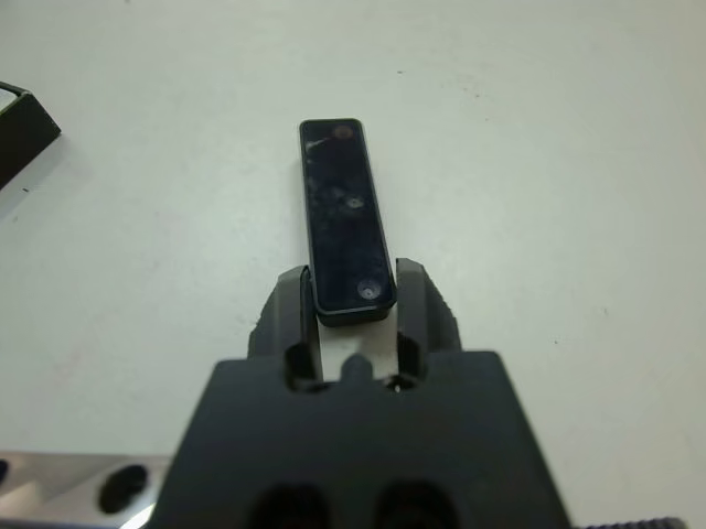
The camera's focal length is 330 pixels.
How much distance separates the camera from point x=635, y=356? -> roughly 4.8 inches
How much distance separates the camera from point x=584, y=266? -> roughly 5.4 inches
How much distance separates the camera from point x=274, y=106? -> roughly 6.5 inches
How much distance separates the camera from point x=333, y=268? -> roughly 4.2 inches
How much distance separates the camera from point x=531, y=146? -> roughly 6.6 inches
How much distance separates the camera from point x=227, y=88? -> roughly 6.6 inches
